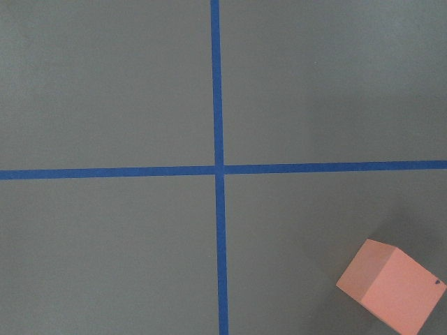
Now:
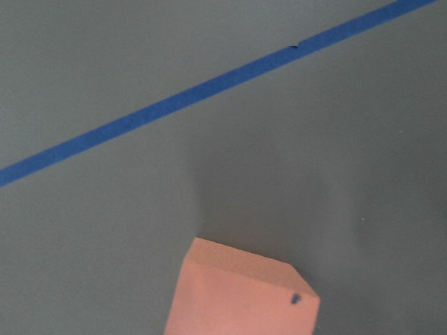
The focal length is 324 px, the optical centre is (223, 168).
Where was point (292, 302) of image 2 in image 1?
[435, 282]
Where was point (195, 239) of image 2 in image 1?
[366, 240]
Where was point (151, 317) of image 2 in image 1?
[327, 272]
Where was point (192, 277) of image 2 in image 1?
[398, 256]
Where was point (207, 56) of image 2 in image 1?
[403, 147]
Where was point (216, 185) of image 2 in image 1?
[384, 216]
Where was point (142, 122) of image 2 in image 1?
[358, 168]
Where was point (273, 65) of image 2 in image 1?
[434, 165]
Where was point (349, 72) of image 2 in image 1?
out of view
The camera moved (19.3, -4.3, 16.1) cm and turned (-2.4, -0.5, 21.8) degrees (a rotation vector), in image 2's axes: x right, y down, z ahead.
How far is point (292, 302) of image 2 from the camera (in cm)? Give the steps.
Match in image 1: (435, 282)
Lens distortion: small
With the camera's turn undone = (435, 282) rotated by (2.4, 0.5, -21.8) degrees = (462, 181)
Shift in x = 462 - 292 = 170 px
Pixels from centre = 462 - 223 = 239 px
Depth = (focal length * move right - pixels from centre * move ahead) / shift = (324 * 19.3 - 239 * 16.1) / 170 = (6253.2 - 3847.9) / 170 = 2405.3 / 170 = 14.1 cm
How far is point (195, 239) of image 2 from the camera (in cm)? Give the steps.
Match in image 1: (366, 240)
Lens distortion: small
With the camera's turn undone = (366, 240) rotated by (2.4, 0.5, -21.8) degrees = (383, 168)
Shift in x = 383 - 195 = 188 px
Pixels from centre = 383 - 223 = 160 px
Depth = (focal length * move right - pixels from centre * move ahead) / shift = (324 * 19.3 - 160 * 16.1) / 188 = (6253.2 - 2576) / 188 = 3677.2 / 188 = 19.6 cm
